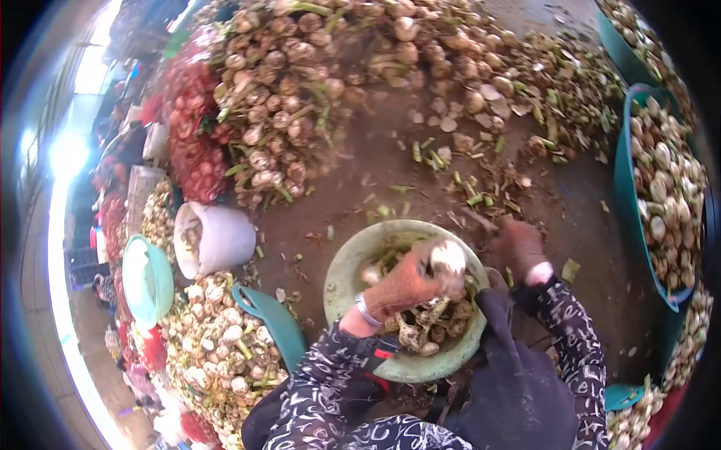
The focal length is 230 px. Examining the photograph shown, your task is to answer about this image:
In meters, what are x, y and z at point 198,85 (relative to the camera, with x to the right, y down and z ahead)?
(-0.485, -0.442, 0.417)

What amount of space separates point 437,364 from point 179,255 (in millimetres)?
867

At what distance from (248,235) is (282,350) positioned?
406 millimetres

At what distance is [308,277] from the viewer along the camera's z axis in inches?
26.55

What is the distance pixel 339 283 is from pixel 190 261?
23.20 inches

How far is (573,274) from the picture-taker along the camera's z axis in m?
0.383

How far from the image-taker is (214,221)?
58.7cm

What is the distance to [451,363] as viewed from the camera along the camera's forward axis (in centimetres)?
41.3

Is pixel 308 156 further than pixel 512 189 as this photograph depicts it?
Yes

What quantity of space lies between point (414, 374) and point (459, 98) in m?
0.652

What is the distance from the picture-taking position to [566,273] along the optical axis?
38.8cm

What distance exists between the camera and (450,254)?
28.2cm

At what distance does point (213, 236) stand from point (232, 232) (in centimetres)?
7.5

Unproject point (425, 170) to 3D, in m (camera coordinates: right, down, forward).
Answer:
(0.140, -0.163, 0.528)

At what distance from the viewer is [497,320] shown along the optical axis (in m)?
0.246

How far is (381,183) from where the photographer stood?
56.4 cm

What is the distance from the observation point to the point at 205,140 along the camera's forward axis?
604 mm

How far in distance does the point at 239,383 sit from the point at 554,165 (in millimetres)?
957

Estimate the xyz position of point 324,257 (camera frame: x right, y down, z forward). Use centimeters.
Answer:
(-11.9, 5.4, 64.7)
